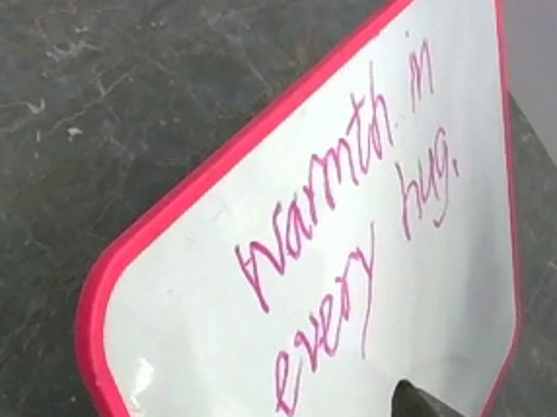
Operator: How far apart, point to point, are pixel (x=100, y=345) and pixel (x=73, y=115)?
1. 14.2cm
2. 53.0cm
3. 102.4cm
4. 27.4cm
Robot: 4
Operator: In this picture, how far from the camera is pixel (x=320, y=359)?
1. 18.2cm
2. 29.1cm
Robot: 2
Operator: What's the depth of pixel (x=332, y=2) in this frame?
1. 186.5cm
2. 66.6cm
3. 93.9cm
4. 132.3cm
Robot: 2
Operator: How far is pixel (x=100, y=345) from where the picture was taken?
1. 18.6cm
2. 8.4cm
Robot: 1
